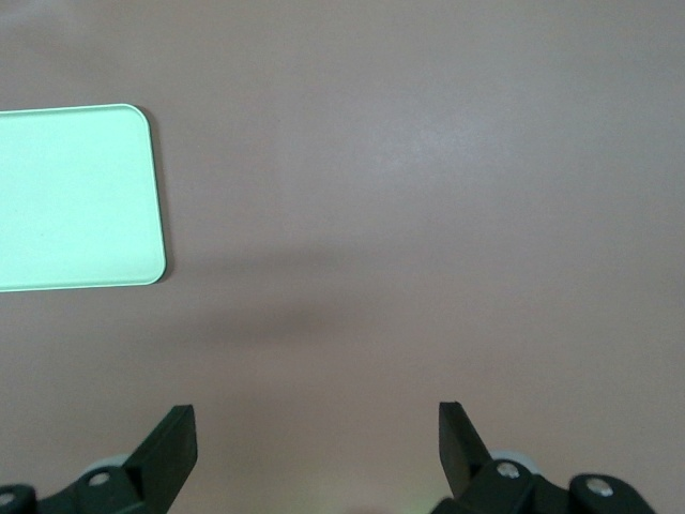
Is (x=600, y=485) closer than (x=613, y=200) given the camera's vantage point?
Yes

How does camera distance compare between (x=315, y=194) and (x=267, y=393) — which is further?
(x=267, y=393)

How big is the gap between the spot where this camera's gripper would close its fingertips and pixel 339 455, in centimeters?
57.0

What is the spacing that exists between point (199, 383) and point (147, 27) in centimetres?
53.6

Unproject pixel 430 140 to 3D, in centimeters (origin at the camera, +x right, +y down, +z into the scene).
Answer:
(12.2, -16.8, 59.1)

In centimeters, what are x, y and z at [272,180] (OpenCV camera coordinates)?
(-10.7, -11.5, 60.8)

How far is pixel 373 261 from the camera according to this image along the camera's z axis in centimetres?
62.1

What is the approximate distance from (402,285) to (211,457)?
426mm

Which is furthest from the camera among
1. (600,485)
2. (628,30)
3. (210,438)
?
(210,438)

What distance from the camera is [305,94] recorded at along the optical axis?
1.926ft

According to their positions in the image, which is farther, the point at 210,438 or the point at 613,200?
the point at 210,438

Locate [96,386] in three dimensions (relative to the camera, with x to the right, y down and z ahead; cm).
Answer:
(-40.4, 20.7, 66.8)

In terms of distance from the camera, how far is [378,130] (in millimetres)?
591

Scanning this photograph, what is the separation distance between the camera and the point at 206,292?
2.092ft

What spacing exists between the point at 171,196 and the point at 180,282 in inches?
5.14

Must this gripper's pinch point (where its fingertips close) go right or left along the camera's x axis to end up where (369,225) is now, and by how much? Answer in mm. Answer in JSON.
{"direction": "right", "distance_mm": 47}

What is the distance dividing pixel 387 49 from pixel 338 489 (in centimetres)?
68.5

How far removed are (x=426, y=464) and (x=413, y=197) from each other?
42.8 centimetres

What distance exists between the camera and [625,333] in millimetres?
623

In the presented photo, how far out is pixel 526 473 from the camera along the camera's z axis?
0.335 feet

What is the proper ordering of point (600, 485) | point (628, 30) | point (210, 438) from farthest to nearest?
point (210, 438) > point (628, 30) > point (600, 485)

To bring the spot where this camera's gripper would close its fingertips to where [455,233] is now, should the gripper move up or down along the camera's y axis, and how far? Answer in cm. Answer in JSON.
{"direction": "up", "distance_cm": 9.6}

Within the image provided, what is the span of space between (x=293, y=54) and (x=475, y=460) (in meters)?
0.588

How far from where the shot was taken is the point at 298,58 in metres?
0.580

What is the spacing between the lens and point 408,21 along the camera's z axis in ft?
1.861

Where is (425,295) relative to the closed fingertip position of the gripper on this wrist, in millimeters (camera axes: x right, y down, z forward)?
(132, -5, 462)

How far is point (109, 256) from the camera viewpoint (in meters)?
0.629
